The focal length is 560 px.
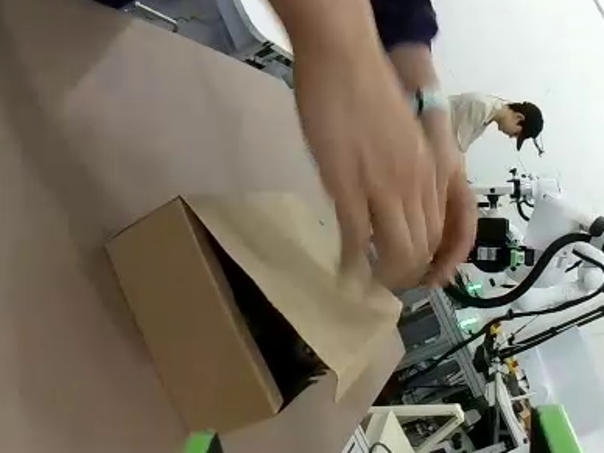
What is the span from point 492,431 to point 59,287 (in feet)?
8.72

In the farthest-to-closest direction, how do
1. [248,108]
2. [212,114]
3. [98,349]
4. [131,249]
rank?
[248,108], [212,114], [131,249], [98,349]

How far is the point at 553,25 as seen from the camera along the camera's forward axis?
3.65 m

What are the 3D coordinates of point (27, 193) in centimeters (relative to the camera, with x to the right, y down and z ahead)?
(-20.4, -2.7, 38.7)

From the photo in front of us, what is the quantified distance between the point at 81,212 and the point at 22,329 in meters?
0.13

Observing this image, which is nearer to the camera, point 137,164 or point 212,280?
point 212,280

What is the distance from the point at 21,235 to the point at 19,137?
0.276ft

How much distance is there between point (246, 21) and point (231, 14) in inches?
2.02

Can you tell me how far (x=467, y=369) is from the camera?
2.41 meters

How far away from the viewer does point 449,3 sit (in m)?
3.85

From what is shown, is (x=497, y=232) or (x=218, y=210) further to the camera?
(x=497, y=232)

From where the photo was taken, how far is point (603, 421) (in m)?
2.24

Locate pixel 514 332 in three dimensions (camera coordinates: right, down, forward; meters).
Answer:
(1.209, 0.599, 3.035)

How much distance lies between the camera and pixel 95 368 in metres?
0.38

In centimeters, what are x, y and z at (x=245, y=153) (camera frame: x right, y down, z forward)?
(-8.0, -10.2, 78.2)

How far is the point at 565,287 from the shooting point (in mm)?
2309

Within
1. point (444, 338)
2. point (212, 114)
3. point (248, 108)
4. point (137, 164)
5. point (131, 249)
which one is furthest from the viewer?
point (444, 338)

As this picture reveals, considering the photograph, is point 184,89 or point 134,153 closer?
point 134,153

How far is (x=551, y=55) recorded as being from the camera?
12.102 ft

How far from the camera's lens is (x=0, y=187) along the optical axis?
0.36 metres

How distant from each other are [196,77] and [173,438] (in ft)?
1.60

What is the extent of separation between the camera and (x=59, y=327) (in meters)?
0.36

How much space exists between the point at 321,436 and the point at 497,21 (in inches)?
152.10
